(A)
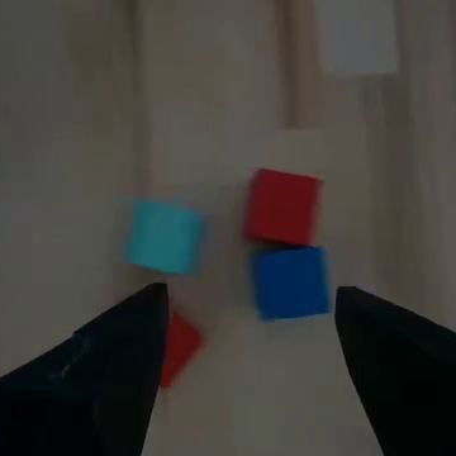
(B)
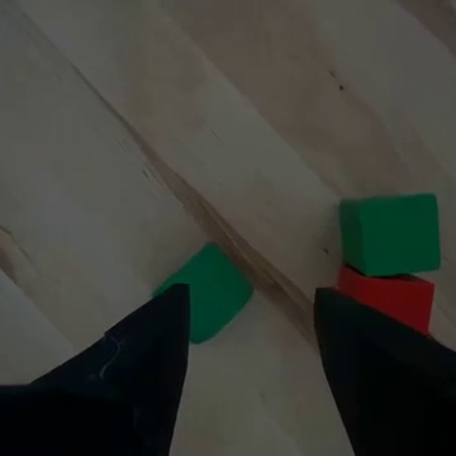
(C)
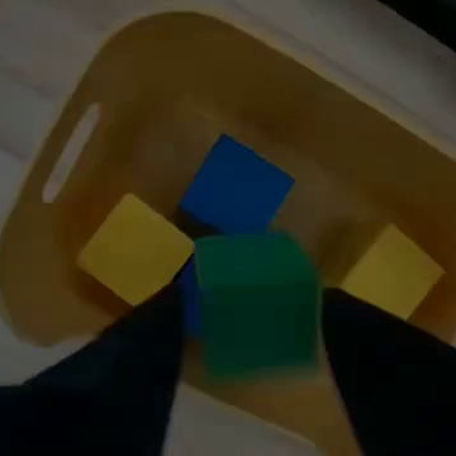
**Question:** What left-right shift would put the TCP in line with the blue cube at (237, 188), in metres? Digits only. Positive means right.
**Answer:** -0.004

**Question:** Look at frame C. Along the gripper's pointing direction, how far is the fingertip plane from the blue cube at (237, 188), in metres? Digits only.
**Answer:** 0.042

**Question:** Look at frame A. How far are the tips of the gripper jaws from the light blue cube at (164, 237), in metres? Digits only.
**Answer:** 0.091

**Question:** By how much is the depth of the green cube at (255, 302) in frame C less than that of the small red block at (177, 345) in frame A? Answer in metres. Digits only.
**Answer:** 0.083

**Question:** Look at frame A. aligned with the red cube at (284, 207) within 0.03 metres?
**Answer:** yes

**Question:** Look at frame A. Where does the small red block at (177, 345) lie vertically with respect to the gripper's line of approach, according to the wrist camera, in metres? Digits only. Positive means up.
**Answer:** -0.060

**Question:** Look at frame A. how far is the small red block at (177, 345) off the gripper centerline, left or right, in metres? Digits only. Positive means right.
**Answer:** -0.029

